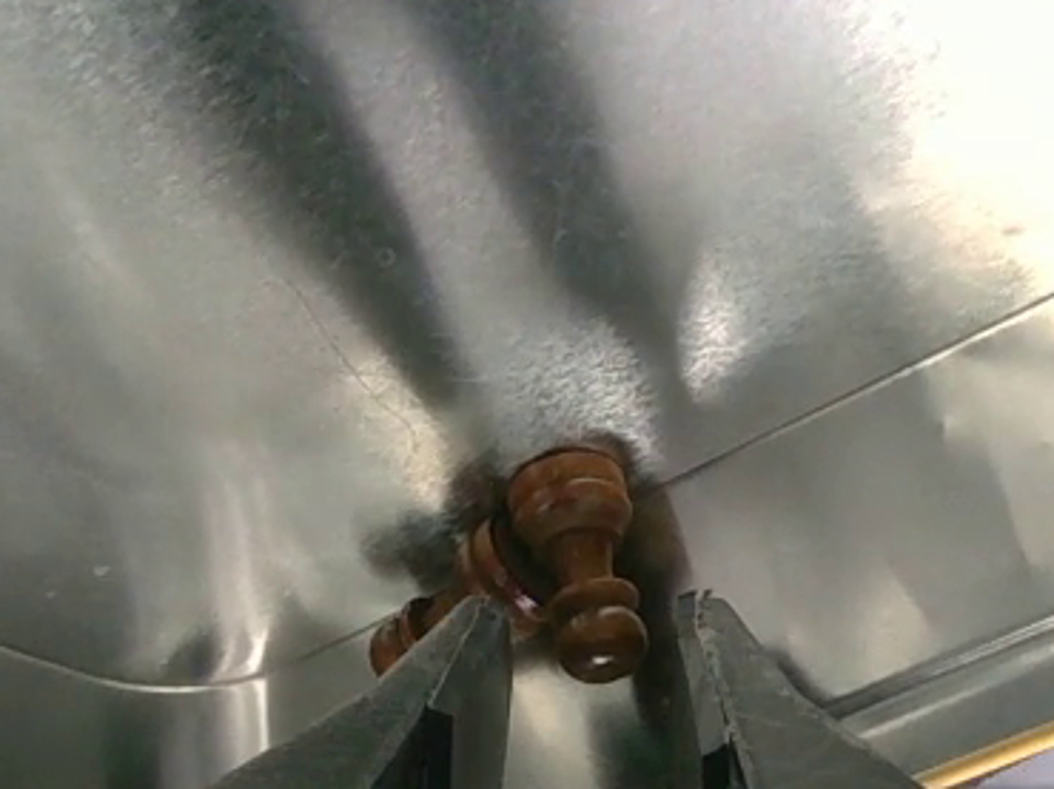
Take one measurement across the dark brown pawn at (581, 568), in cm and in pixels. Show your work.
Actual size ~ 2.9 cm
Edge pixels: (560, 452), (602, 682)
Size in the image = sqrt((602 - 560)**2 + (682 - 452)**2) = 234 px
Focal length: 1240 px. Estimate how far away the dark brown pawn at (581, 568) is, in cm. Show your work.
Distance = focal length * actual size / size in the image = 1240 * 2.9 / 234 = 15.4 cm
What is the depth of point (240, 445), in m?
0.143
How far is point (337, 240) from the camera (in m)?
0.120
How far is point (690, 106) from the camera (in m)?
0.117
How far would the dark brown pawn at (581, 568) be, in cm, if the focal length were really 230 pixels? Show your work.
Distance = focal length * actual size / size in the image = 230 * 2.9 / 234 = 2.9 cm
